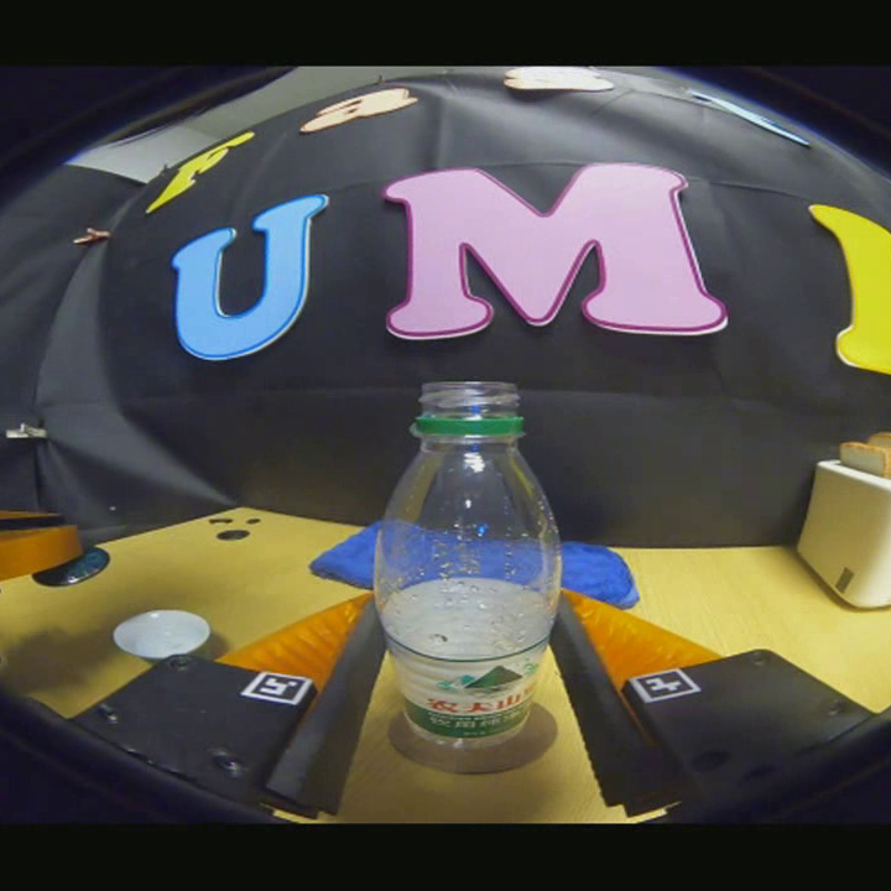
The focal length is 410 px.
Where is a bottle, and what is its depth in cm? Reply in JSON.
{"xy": [467, 536], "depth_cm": 11.9}
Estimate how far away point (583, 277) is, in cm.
44.8
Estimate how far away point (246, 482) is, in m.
0.684
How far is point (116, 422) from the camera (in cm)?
57.7
